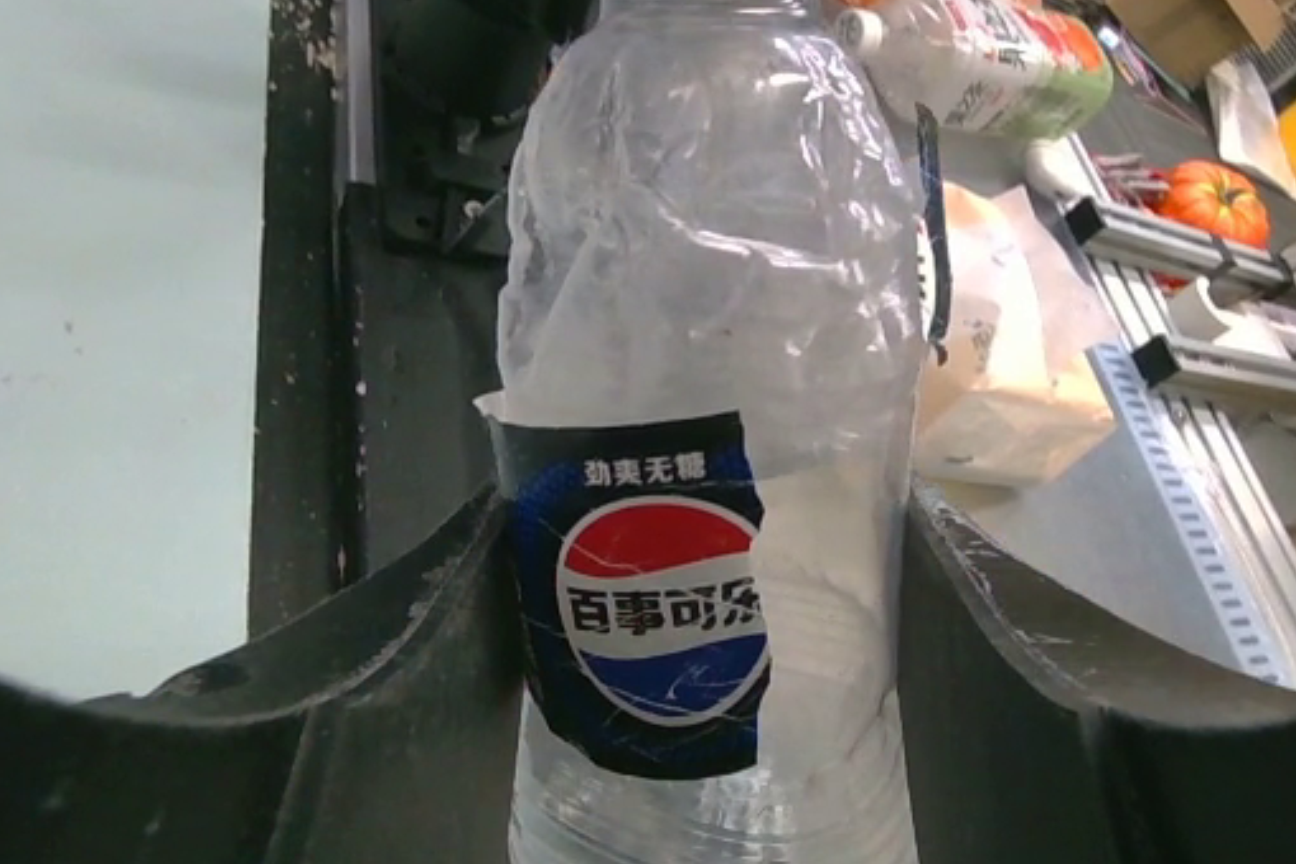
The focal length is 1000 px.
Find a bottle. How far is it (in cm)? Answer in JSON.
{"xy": [702, 412], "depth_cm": 10.2}
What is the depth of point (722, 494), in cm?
10.4
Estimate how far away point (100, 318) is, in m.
0.320
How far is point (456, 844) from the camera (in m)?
0.096
